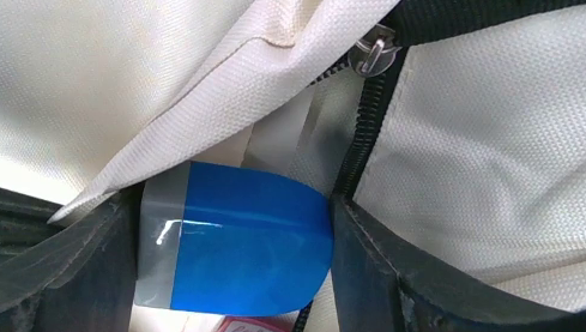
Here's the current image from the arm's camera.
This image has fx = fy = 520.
Does the spot at pixel 295,246 lie beyond 30 cm of the camera? Return a boolean. False
Report the depth value at the spot at pixel 271,288. Tell me briefly. About 14.0 cm.
the spot at pixel 83,14 or the spot at pixel 259,77 nearer to camera
Answer in a sentence. The closer one is the spot at pixel 259,77.
If I'm looking through this camera, how far away is the spot at pixel 265,34? Tell me briefly. Looks like 11.4 cm.
